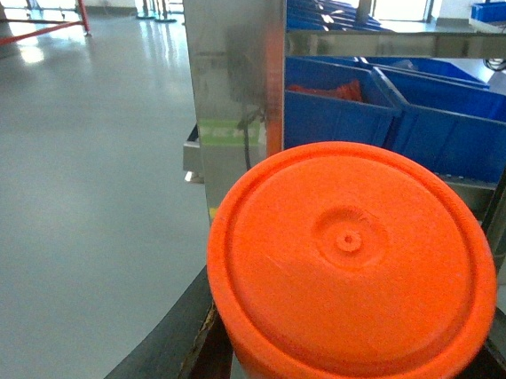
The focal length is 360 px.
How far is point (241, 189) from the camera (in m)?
0.07
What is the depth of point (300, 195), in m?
0.07
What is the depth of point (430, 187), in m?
0.07
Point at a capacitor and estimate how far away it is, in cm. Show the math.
Location: (351, 256)
Edges: (207, 260), (493, 260)
Size in the image = 493 − 207 = 286 px
Physical size ≈ 5.2 cm
Distance from the camera = focal length × physical size ÷ size in the image = 360 × 5.2 ÷ 286 = 6.5 cm
